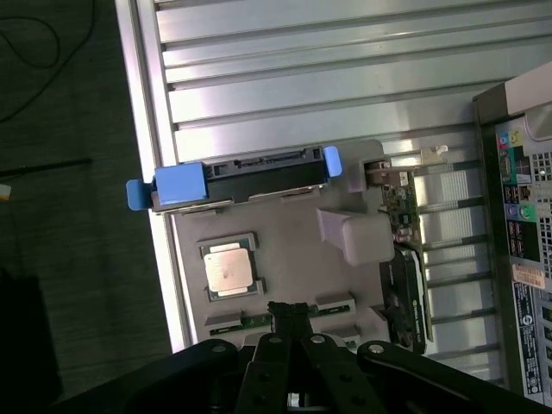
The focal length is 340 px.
In this photo, of the long green ram stick located at (246, 323) and the blue-railed hard drive located at (249, 168), the more distant one is the long green ram stick.
Seen from the camera, point (302, 289) lies at a depth of 34.2 centimeters.
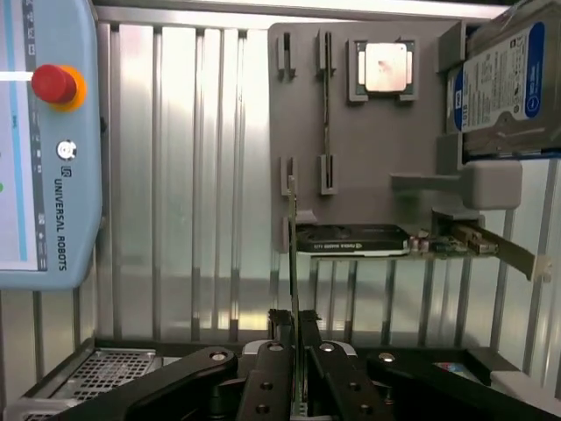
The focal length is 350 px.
In this photo, of point (30, 180) and point (72, 331), the more distant one is point (72, 331).
Seen from the camera, point (51, 24) lies at a depth of 27.4 centimeters.
